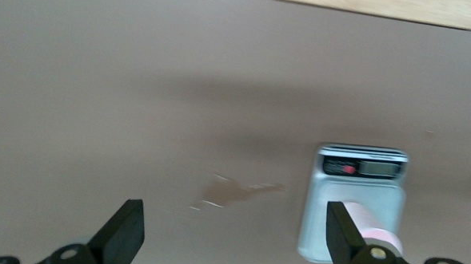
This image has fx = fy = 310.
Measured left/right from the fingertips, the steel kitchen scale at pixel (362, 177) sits 177 mm right.
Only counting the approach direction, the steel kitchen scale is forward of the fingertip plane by 312 mm.
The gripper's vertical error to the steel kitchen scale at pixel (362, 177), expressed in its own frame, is 101 mm down.
